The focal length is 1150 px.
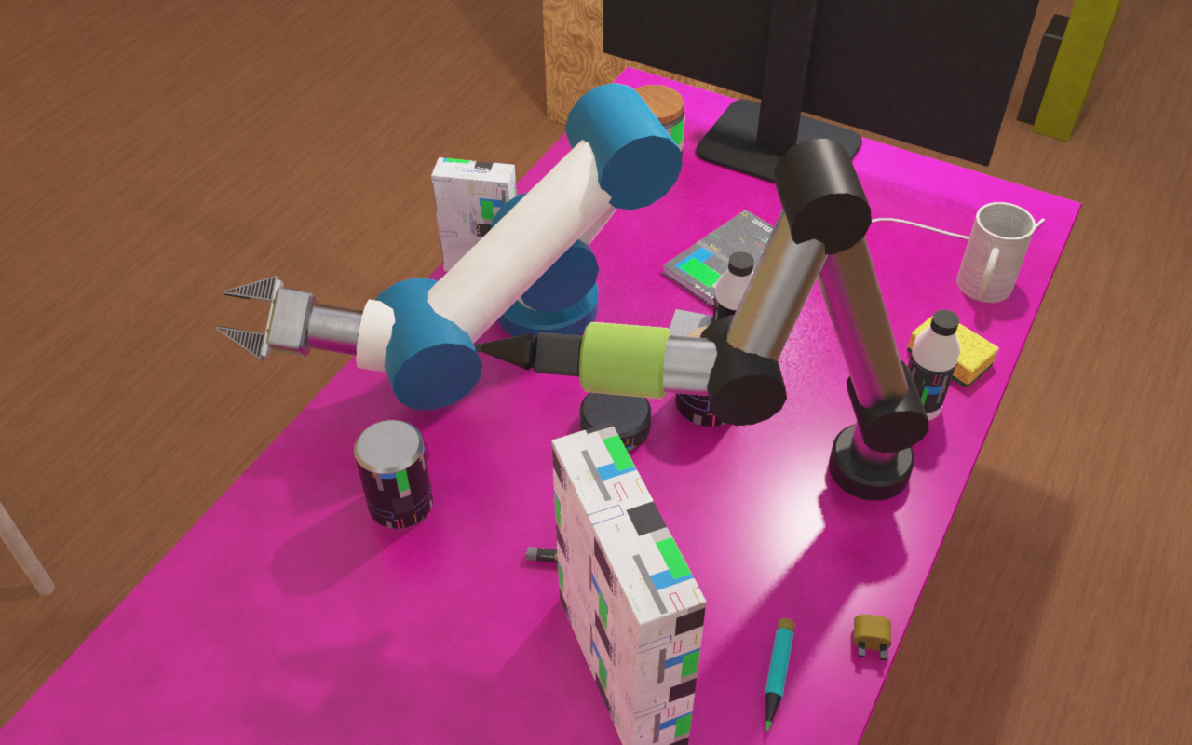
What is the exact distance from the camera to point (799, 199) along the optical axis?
39.17 inches

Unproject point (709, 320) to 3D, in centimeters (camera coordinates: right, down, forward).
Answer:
(14.2, -6.5, 144.4)

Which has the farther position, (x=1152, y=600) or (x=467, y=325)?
(x=1152, y=600)

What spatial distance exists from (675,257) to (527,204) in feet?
1.017

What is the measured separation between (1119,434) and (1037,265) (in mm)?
864

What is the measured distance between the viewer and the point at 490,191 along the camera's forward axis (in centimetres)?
145.9

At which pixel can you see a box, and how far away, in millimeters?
(468, 202), 1479 millimeters

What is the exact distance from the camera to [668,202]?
1675 millimetres

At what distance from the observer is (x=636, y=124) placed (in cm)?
132.3

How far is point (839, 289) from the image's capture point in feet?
3.551

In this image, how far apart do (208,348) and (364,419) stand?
3.889 ft

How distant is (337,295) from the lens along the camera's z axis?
8.382 ft

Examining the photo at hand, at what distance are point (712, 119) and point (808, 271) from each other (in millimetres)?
845

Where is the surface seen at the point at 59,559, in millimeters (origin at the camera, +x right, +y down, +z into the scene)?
(-978, 340, 2091)

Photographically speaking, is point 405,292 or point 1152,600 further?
point 1152,600

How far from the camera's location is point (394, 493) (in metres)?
1.236

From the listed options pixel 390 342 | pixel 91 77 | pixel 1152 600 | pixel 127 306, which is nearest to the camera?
pixel 390 342

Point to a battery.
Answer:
(542, 554)

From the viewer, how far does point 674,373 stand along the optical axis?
1.068 meters
